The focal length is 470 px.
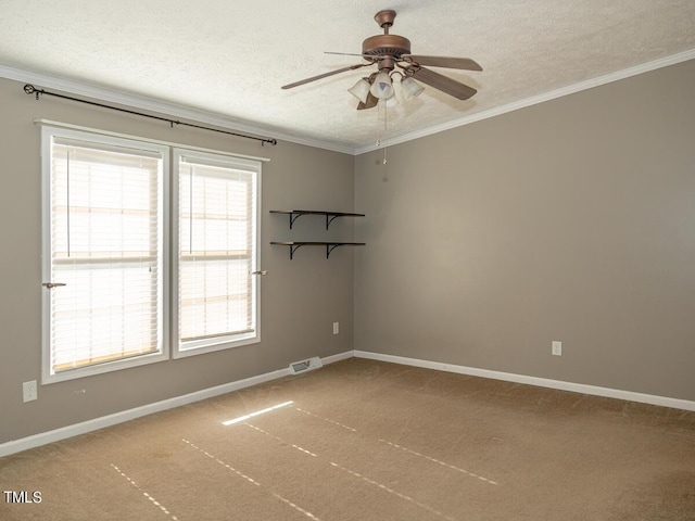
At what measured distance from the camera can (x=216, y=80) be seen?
3352 millimetres

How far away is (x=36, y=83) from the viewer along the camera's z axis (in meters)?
3.10

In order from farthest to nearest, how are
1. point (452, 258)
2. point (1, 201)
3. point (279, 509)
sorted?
point (452, 258) > point (1, 201) > point (279, 509)

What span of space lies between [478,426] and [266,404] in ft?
5.57

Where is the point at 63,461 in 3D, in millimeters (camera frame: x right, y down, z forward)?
(-1729, 1227, 2834)

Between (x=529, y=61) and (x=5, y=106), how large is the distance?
3.48 m

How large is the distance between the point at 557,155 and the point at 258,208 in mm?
2742

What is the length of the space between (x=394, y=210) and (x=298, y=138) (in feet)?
4.30

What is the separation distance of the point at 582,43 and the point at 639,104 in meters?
0.98

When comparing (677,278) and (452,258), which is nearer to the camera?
(677,278)

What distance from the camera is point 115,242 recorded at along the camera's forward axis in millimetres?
3494

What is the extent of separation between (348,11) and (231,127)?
6.92ft

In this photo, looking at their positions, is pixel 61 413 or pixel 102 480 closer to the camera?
pixel 102 480

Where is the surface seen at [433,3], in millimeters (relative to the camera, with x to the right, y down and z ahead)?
(449, -1334, 2418)

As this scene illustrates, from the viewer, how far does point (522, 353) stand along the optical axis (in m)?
4.27

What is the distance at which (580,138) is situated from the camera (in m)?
3.90

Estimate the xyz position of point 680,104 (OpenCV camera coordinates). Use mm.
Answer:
(2453, -1148, 3430)

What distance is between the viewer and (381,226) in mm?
5332

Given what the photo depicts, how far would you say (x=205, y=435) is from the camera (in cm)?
323

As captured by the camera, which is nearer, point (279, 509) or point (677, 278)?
point (279, 509)

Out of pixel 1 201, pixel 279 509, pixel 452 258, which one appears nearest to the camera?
pixel 279 509

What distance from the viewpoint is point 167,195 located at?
378 cm

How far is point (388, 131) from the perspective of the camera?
4.91 meters
